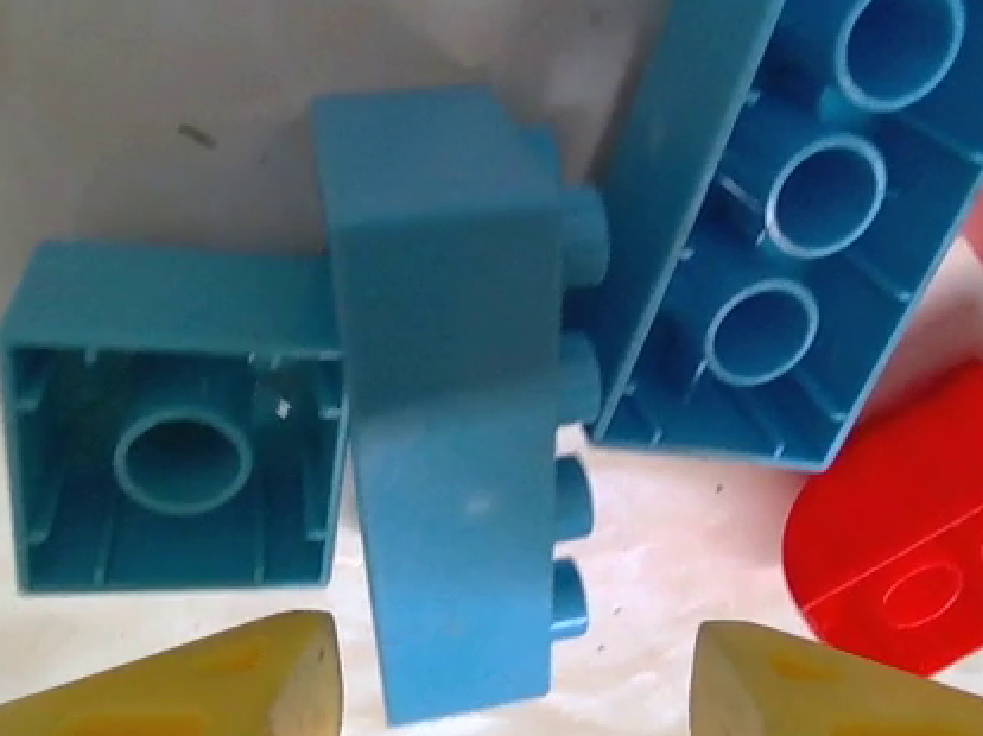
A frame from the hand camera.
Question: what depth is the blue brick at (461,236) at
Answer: 7.6 cm

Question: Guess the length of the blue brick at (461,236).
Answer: 6.8 cm

